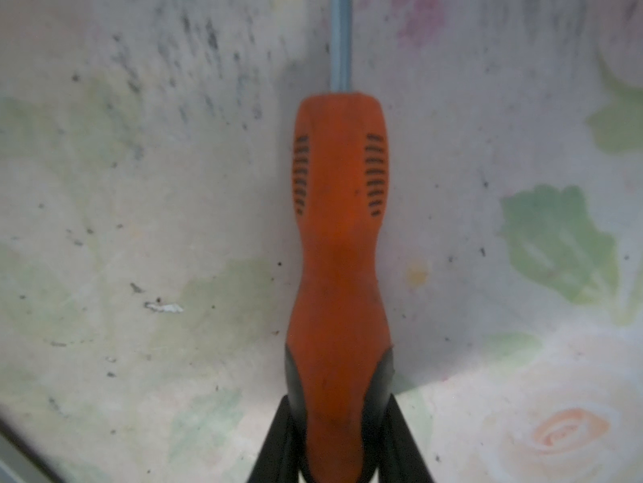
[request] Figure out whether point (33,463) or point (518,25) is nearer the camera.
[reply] point (518,25)
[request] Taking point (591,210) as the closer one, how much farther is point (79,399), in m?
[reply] 0.02
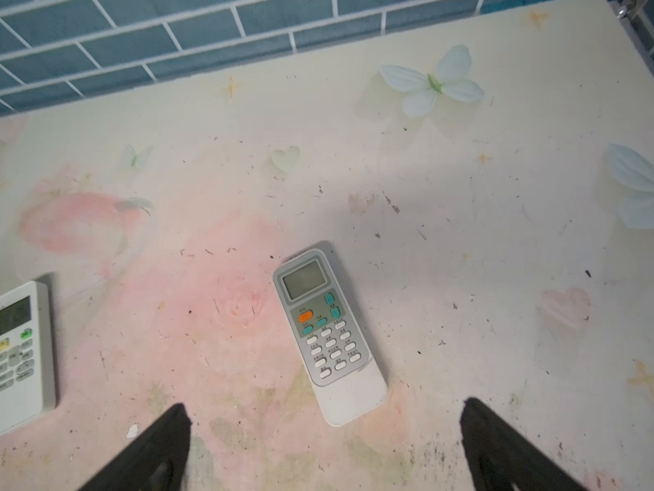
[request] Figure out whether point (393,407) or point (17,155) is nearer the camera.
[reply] point (393,407)
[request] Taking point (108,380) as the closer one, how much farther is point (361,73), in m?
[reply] 0.09
